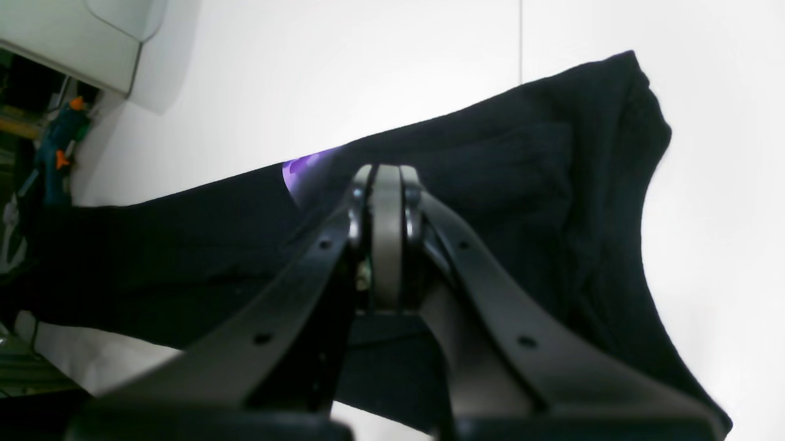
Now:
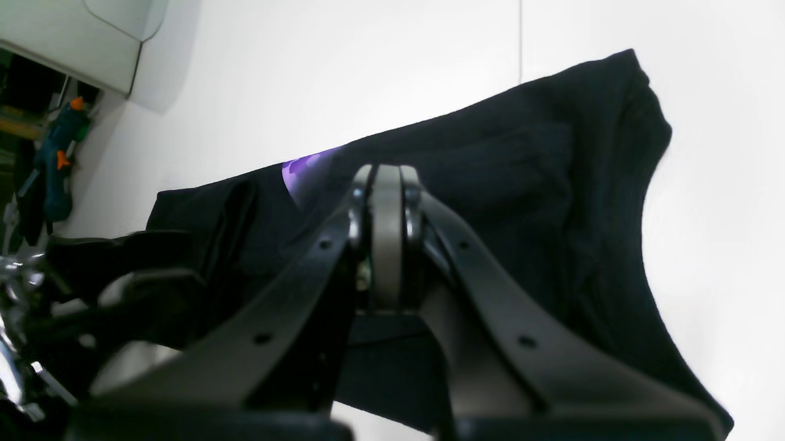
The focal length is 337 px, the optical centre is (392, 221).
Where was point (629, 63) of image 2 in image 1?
[629, 64]
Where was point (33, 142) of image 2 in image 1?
[32, 142]
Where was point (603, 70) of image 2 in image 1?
[603, 71]
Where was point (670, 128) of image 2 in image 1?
[669, 130]
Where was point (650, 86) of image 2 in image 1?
[650, 87]
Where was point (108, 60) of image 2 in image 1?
[108, 60]
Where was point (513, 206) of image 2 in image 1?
[511, 206]
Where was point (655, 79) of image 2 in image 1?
[654, 79]
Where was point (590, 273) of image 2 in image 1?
[589, 273]
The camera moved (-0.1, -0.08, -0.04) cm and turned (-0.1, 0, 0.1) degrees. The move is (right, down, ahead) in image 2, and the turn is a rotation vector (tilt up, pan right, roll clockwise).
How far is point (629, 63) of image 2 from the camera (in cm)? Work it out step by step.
In image 1: (629, 64)
Lens distortion: small
With the camera's turn undone = (629, 64) rotated by (0.1, 0, -0.1) degrees = (629, 63)
Parallax in x = 629 - 629 = 0 px, too small to triangulate
Depth ≈ 19.0 cm
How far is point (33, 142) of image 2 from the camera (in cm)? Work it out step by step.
In image 1: (32, 142)
Lens distortion: too large to triangulate
Depth ≈ 83.2 cm
